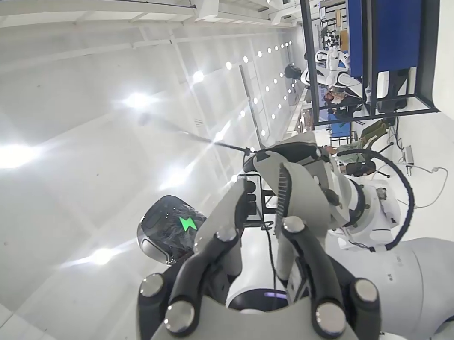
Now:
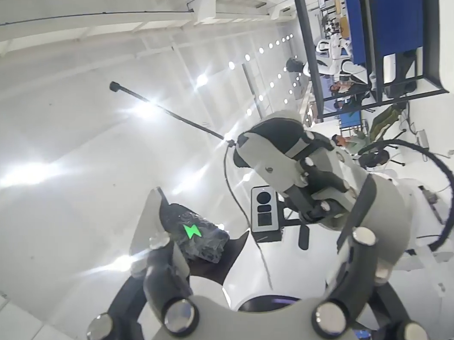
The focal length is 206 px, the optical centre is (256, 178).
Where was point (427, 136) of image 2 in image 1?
[412, 152]
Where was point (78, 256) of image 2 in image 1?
[55, 246]
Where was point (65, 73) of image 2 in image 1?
[58, 55]
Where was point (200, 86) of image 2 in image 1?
[195, 83]
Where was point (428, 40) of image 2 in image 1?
[423, 61]
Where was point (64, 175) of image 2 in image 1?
[47, 161]
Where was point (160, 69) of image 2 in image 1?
[157, 62]
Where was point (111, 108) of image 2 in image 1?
[103, 97]
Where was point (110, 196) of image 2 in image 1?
[94, 186]
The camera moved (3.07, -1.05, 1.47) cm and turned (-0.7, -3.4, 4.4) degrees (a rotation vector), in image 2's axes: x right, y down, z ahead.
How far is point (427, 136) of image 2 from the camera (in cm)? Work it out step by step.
Same point in image 1: (412, 152)
Lens distortion: small
With the camera's turn undone = (412, 152) rotated by (0.7, 3.4, -4.4) degrees = (430, 135)
Shift in x = 430 − 427 = 3 px, too small to triangulate
Depth ≈ 217.5 cm
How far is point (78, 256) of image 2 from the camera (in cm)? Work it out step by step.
Same point in image 1: (55, 246)
Lens distortion: too large to triangulate
Depth ≈ 374.6 cm
